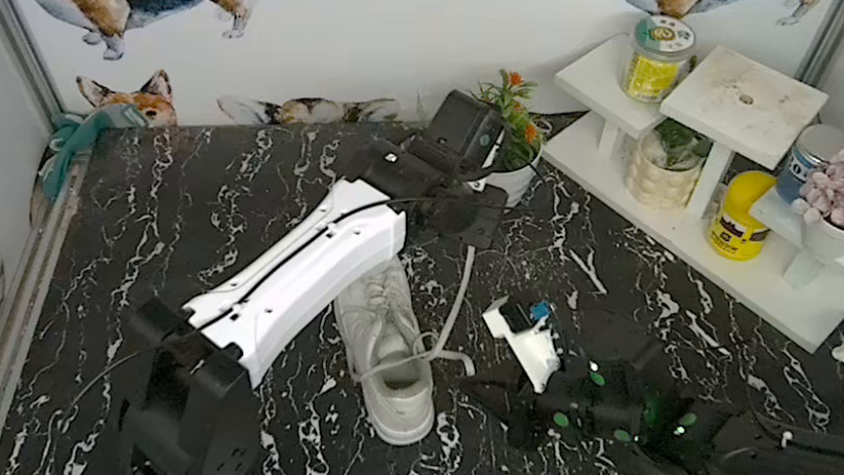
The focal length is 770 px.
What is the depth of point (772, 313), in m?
1.001
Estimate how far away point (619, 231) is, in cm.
110.4
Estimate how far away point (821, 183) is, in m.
0.822
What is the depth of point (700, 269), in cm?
105.6
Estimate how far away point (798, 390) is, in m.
0.948
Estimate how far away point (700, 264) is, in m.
1.052
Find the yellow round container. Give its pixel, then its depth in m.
(733, 234), 1.009 m
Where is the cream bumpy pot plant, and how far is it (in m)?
(662, 171), 1.055 m
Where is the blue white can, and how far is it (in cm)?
(812, 149), 87.0 cm
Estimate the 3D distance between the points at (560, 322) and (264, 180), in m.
0.490
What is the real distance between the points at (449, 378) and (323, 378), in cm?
15.8
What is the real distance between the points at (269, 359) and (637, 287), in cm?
66.2
